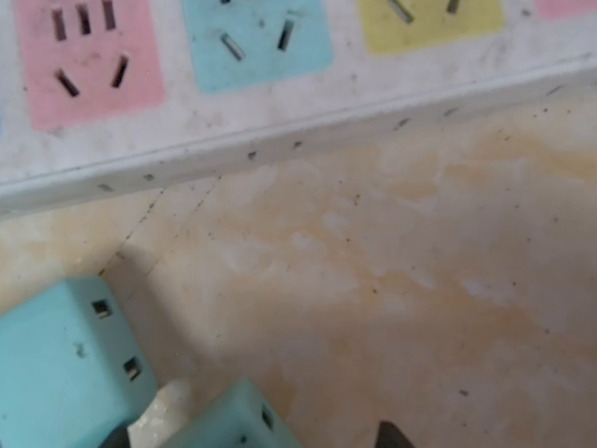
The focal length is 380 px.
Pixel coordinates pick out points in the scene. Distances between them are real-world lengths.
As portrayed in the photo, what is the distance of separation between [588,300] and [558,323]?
11 mm

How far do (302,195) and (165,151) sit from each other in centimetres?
4.7

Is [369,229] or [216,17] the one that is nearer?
[216,17]

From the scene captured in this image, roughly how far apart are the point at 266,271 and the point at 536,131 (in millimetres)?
95

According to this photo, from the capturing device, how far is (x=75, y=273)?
112 mm

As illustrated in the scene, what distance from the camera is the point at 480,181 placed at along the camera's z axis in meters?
0.128

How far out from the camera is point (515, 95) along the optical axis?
0.109 meters

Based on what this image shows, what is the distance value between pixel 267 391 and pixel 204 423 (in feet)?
0.090

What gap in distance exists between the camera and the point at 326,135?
104 millimetres

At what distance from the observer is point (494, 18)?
0.099m

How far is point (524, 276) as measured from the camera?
0.127m

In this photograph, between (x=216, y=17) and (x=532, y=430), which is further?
(x=532, y=430)

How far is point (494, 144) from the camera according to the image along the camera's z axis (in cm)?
12.9

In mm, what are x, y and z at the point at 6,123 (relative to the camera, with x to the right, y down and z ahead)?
(-72, -23, 85)

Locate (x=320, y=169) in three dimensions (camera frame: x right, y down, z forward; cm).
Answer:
(0.6, -1.6, 12.3)

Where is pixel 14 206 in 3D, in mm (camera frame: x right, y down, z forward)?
(-80, -5, 96)

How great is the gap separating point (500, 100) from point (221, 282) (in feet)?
0.301

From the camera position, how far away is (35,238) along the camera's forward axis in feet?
0.367

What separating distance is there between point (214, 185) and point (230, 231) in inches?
0.58

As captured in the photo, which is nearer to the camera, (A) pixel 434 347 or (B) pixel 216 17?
(B) pixel 216 17

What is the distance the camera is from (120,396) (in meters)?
0.087
